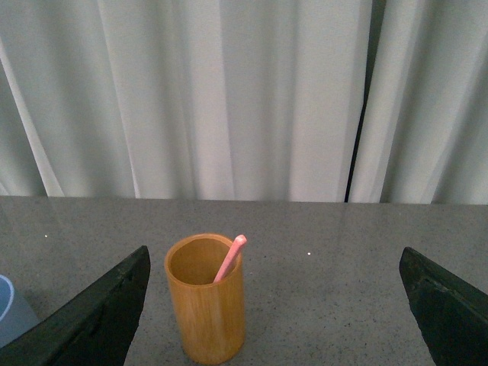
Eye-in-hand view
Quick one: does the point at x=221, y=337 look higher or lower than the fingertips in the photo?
The point at x=221, y=337 is lower in the photo.
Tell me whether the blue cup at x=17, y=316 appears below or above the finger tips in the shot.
In the shot, the blue cup at x=17, y=316 is below the finger tips.
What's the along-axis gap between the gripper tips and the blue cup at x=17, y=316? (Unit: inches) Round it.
Something like 5 in.
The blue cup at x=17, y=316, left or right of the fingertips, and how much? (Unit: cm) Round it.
Looks like 24 cm left.
